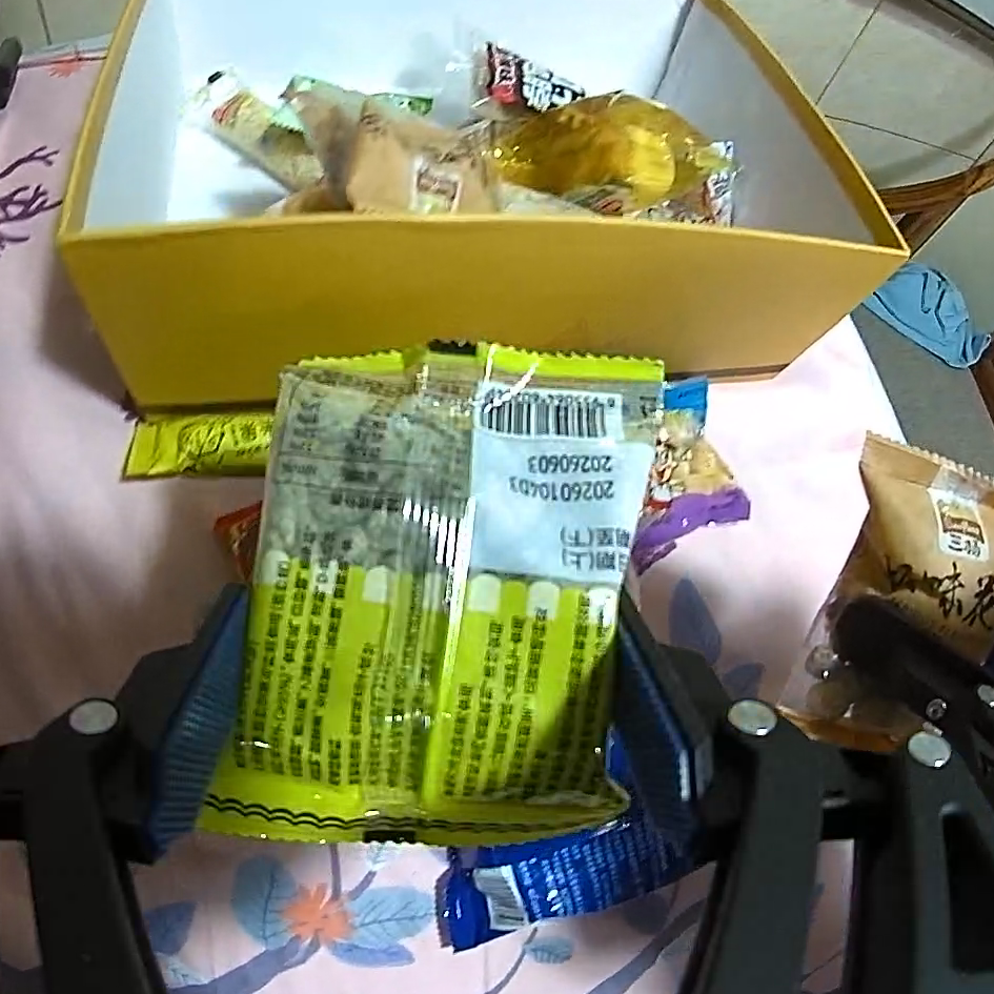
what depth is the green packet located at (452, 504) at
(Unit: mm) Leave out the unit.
108
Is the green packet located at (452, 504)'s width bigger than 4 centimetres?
Yes.
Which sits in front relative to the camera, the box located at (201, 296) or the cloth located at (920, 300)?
box
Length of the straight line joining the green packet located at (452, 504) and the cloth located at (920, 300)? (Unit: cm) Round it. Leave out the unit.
96
